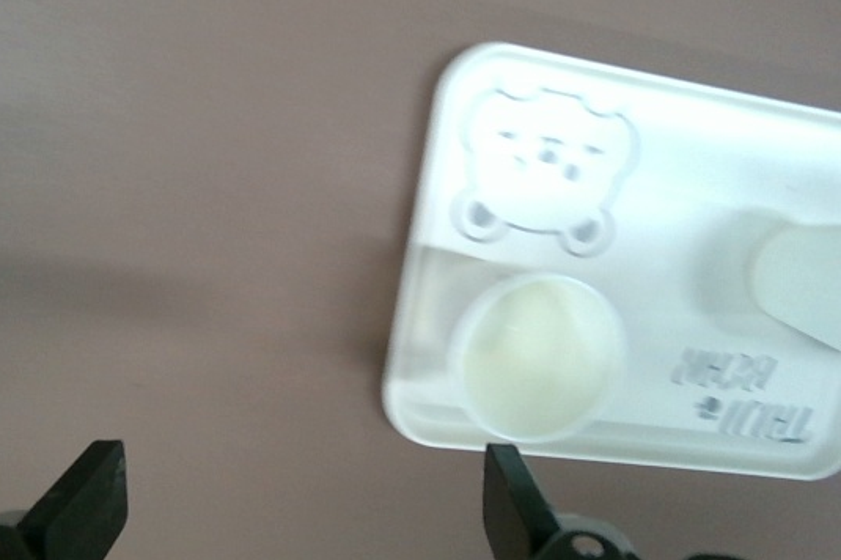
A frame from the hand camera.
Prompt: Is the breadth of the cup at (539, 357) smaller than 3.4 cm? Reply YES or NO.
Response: NO

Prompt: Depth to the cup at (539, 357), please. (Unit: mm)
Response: Approximately 334 mm

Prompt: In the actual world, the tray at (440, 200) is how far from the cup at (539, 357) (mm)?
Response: Approximately 103 mm

